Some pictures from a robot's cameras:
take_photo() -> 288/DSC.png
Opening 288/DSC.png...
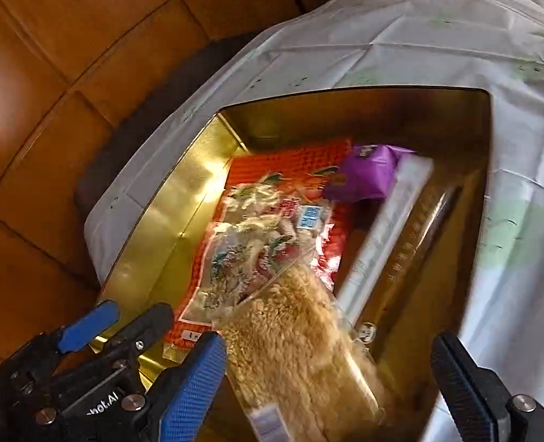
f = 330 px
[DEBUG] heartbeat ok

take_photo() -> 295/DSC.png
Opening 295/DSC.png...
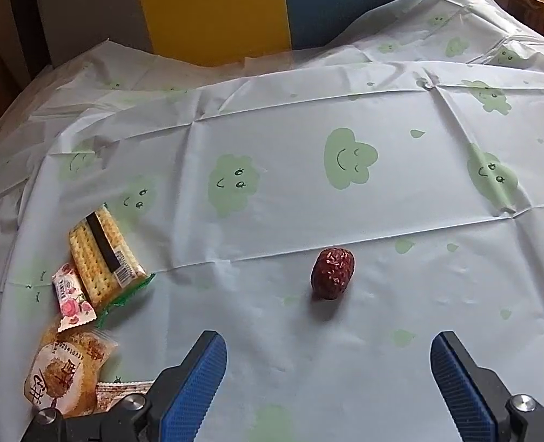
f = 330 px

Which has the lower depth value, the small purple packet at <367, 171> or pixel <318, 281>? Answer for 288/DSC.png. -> Pixel <318, 281>
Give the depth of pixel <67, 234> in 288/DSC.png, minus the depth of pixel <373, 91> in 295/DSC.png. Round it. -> 49 cm
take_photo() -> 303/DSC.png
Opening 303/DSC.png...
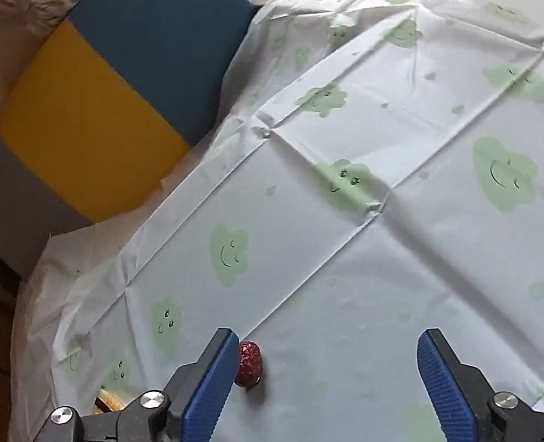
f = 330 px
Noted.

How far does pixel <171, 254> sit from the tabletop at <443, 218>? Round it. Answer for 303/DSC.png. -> About 28 cm
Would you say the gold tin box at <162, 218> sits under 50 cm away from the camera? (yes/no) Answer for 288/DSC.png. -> Yes
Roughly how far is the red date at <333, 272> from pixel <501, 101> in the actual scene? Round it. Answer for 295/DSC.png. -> About 28 cm
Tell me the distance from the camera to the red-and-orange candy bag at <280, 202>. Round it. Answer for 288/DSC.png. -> About 27 cm
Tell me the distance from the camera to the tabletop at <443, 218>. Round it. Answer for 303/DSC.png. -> About 20 cm
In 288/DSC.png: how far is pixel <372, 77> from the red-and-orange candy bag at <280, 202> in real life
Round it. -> About 19 cm
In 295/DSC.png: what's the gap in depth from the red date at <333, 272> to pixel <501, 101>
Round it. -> About 8 cm
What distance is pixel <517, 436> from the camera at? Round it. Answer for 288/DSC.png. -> About 5 cm
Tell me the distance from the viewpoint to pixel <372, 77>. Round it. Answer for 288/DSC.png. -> About 34 cm
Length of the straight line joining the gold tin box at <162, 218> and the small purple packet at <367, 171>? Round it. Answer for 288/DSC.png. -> About 21 cm
